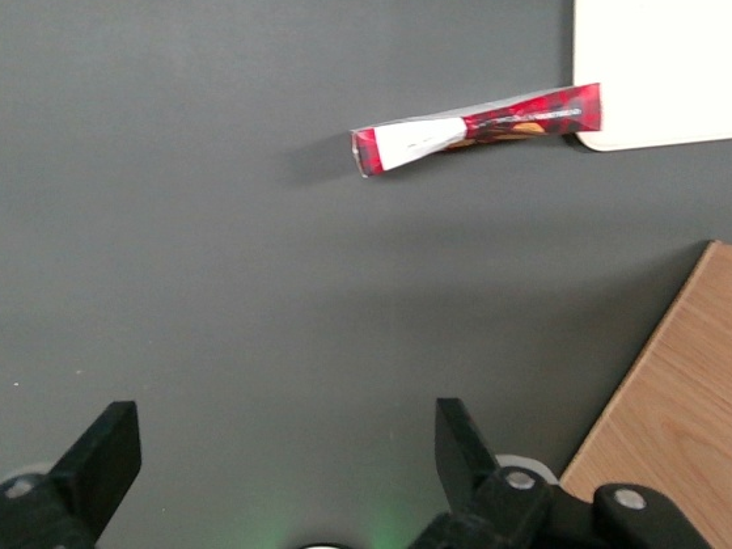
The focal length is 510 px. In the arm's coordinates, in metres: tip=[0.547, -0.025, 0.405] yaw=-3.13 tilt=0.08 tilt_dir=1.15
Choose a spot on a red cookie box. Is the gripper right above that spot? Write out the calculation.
Red cookie box: at (474, 130)
Going straight down, the gripper lands at: (319, 202)
Gap right in the picture ≈ 0.133 m
Gap up in the picture ≈ 0.078 m
Picture right, in the arm's axes = (cos(yaw), sin(yaw)) = (cos(-3.13), sin(-3.13)) = (-1.000, -0.012)
Picture up, in the arm's axes = (-sin(yaw), cos(yaw)) = (0.012, -1.000)
Move = gap right × picture right + gap up × picture up = 0.133 × (-1.000, -0.012) + 0.078 × (0.012, -1.000) = (-0.132, -0.080) m
New position = tip + move = (0.547, -0.025) + (-0.132, -0.080) = (0.415, -0.105) m
Length of the move = √((-0.132)² + (-0.080)²) = 0.154 m
Lined up (within 0.02 m)? 0.154 ≥ 0.02, so no
